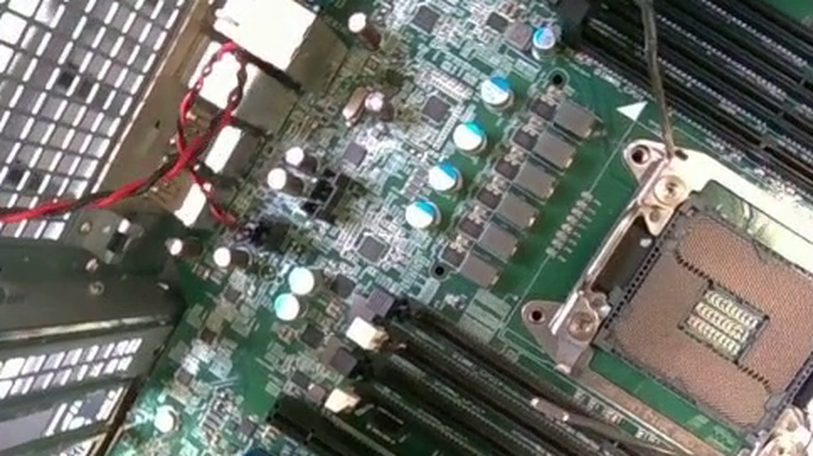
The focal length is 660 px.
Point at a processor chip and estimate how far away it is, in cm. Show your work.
Position in the image: (729, 325)
Opposite edges: (639, 269), (809, 373)
Size in pixels = √((809 - 639)² + (373 - 269)²) = 199 px
Physical size ≈ 5.8 cm
Distance = focal length × physical size / size in pixels = 660 × 5.8 / 199 = 19.2 cm
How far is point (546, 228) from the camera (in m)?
0.20
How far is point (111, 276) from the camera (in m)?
0.20
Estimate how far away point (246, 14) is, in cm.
17.2
